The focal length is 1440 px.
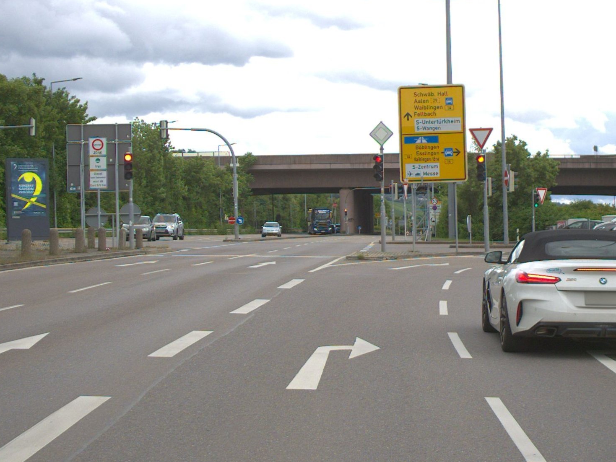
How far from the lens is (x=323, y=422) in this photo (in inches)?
404

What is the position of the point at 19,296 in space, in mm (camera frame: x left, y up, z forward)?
(4750, -1065, 23758)

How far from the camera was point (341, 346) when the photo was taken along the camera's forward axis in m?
15.9

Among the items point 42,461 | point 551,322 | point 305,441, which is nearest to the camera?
point 42,461

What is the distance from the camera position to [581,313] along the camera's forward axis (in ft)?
46.1

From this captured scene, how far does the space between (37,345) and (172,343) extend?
1456mm

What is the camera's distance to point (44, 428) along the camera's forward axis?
382 inches

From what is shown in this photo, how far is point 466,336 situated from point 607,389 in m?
4.83

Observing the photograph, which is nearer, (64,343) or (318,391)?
(318,391)

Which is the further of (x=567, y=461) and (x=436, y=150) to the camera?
(x=436, y=150)

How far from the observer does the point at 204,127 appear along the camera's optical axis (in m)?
79.2

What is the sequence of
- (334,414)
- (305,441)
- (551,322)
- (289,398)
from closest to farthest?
1. (305,441)
2. (334,414)
3. (289,398)
4. (551,322)

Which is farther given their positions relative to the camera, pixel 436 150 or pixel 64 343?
pixel 436 150

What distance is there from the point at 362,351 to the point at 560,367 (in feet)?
7.41

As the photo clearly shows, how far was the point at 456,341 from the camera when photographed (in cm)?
1674

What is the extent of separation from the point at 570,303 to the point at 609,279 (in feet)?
1.52

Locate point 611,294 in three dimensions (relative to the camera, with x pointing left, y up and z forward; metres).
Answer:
(-2.97, -0.62, 14.03)

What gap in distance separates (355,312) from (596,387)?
8.59 meters

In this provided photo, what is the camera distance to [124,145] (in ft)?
166

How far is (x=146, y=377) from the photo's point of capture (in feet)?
41.6

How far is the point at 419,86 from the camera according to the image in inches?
1906

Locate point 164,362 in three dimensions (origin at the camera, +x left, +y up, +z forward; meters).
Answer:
(1.39, -1.27, 13.92)

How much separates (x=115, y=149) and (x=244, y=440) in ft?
128
